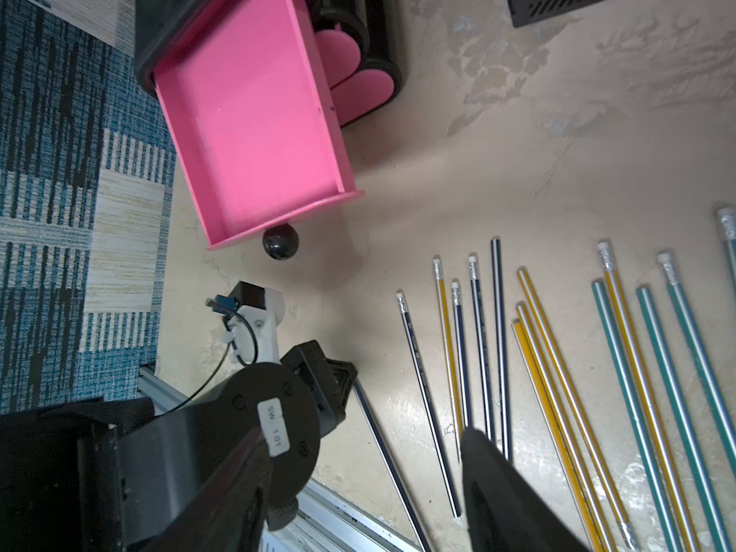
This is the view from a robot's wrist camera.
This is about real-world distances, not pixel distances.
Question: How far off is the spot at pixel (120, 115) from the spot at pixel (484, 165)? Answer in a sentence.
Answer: The distance is about 68cm.

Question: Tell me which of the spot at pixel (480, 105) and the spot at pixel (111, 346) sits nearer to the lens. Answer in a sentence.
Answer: That would be the spot at pixel (480, 105).

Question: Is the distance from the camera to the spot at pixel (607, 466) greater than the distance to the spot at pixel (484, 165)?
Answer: nope

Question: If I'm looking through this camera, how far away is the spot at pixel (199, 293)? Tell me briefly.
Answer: Looks like 54cm.

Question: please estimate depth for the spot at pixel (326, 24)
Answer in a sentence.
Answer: The camera is 24cm from the spot at pixel (326, 24).

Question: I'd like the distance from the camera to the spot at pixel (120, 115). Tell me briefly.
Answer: Depth: 59cm.

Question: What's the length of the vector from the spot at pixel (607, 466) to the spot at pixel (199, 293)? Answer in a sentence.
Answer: I get 57cm.

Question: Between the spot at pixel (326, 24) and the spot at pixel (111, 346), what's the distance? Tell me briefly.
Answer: Close to 68cm.

